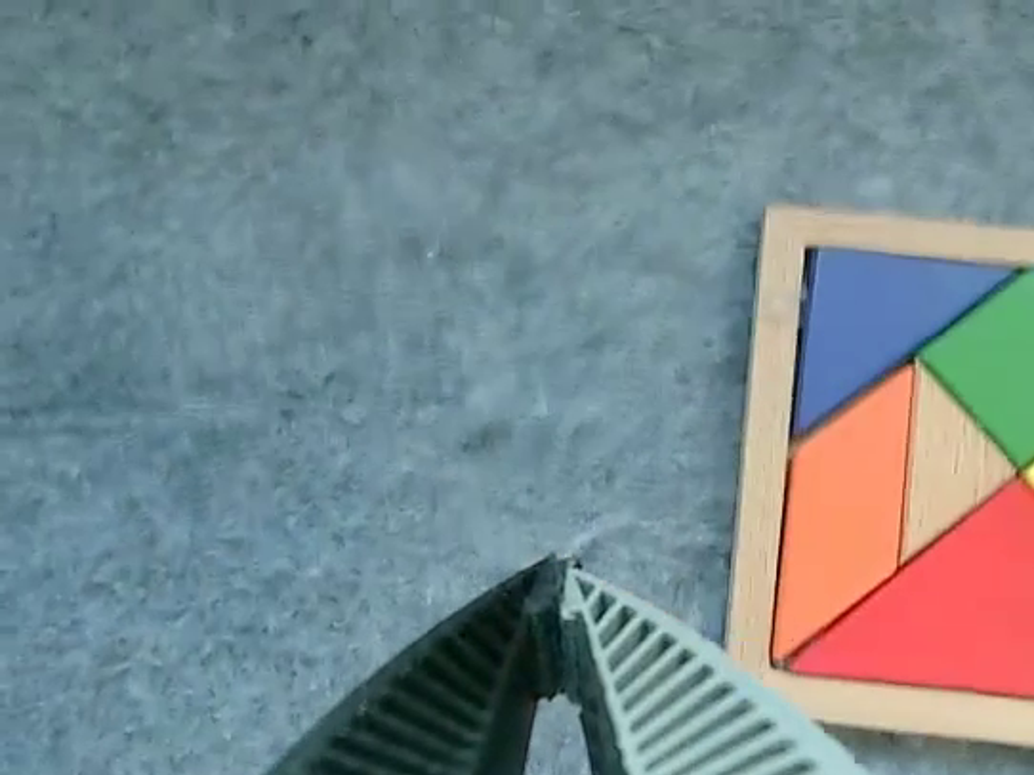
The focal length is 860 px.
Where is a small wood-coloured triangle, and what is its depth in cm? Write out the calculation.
Pixel: (949, 472)
Endpoints: (909, 460), (1015, 469)
Size in the image = sqrt((1015 - 909)^2 + (469 - 460)^2) = 106 px
True size ≈ 2.4 cm
Depth = focal length * true size / size in the image = 860 * 2.4 / 106 = 19.5 cm
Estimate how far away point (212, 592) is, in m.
0.209
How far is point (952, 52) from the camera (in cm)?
22.7
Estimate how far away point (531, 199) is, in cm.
22.3
